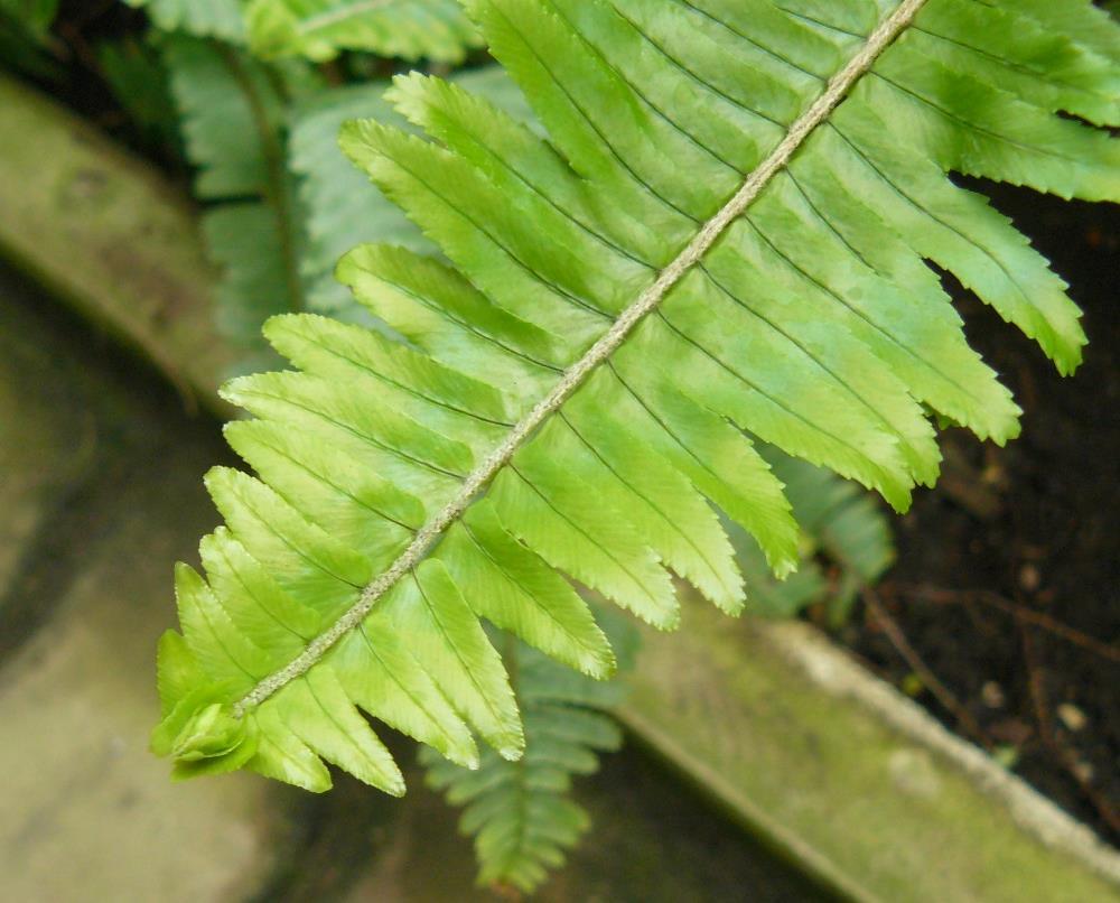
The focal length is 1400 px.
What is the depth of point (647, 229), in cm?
35.8
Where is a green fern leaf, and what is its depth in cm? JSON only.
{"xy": [546, 769], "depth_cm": 49.5}
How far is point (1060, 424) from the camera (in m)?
0.54
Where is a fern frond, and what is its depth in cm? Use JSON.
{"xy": [240, 183], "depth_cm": 51.0}
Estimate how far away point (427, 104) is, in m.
0.35
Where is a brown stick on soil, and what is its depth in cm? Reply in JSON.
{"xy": [923, 668], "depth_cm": 55.4}
